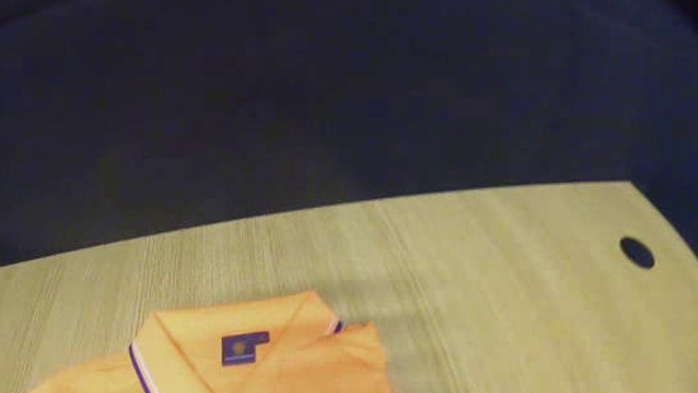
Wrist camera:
- Is the camera more than 180 mm away from the point at (138,301)? Write 1 for yes and 0 for no.
- 1
- Compute the depth of the black cloth wall @ (198,113) in camera coordinates. A rough figure will do.
- 341 mm.
- Please report the distance between the lens and the wooden table @ (514,341). A rough figure will do.
- 301 mm.
- Between the point at (170,33) and the point at (259,162), how much farther out is the latter? A rough figure will do.
- 109 mm.
- What is the true 3D distance from the point at (266,69) to the wooden table @ (514,341)? A rough figure will do.
- 318 mm.
- Looking at this photo, is the point at (265,383) farther from the camera than the point at (266,69)? Write 1 for yes and 0 for no.
- 0
- Which one is deeper in the image, the point at (312,27) or the point at (200,383)?
- The point at (312,27).
- Could you work out the distance between the point at (265,383) and the black cloth wall @ (198,113)? A rough figure will do.
- 261 mm.
